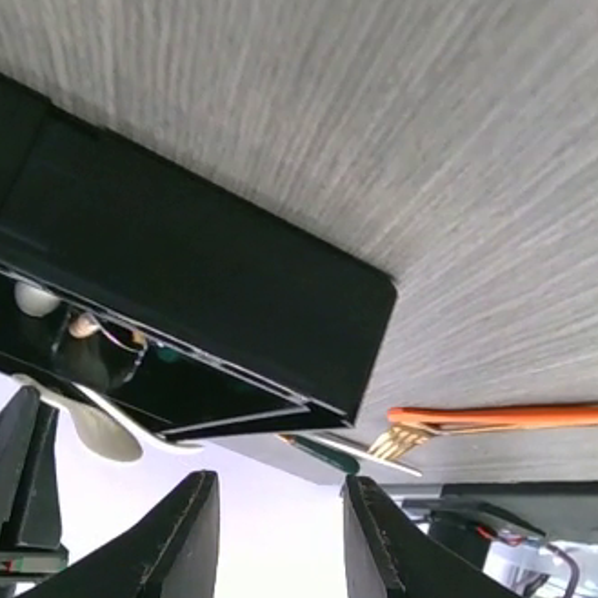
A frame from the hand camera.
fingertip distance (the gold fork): 27.8 centimeters.
